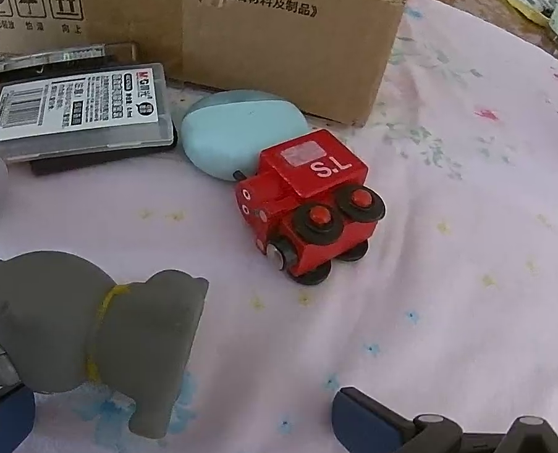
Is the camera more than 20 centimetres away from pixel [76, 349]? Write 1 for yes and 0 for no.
0
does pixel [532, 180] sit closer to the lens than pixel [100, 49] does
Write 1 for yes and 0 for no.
0
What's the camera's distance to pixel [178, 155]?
About 20 centimetres.
